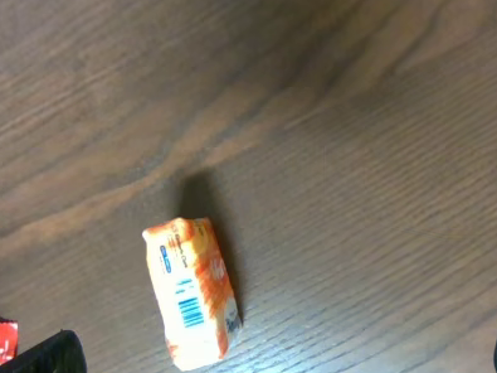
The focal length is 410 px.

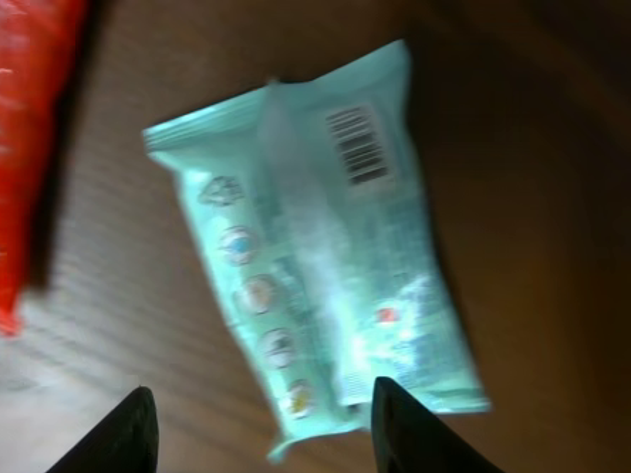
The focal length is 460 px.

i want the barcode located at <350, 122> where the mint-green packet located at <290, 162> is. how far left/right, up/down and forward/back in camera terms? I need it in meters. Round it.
0.02 to the left, 0.01 down, 0.00 forward
